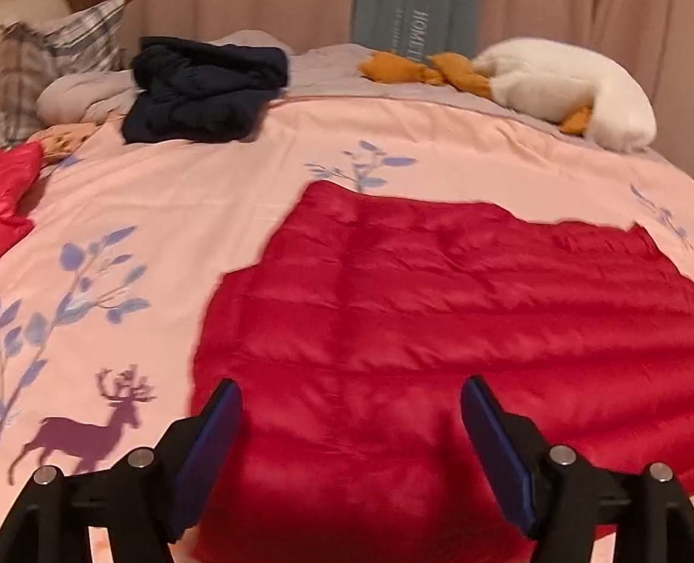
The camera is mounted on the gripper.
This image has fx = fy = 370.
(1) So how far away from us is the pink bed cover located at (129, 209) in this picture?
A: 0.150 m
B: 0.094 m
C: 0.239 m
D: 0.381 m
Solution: D: 0.381 m
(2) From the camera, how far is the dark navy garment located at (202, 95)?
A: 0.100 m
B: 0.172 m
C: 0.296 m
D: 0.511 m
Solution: D: 0.511 m
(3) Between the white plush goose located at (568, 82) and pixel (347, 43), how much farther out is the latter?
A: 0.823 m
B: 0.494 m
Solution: B: 0.494 m
